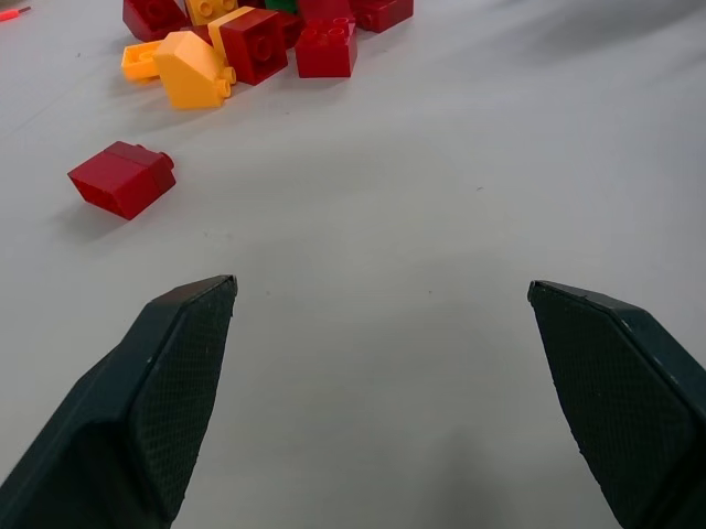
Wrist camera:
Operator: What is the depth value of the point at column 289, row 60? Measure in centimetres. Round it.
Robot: 29 centimetres or so.
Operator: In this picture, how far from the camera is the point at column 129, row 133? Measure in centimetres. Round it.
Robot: The depth is 26 centimetres.
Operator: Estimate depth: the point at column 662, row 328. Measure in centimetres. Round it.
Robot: About 7 centimetres from the camera.
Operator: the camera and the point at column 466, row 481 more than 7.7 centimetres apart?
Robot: Yes.
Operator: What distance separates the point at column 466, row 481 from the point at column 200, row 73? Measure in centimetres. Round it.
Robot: roughly 24 centimetres
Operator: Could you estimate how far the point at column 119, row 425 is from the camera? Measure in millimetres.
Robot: Roughly 56 millimetres.
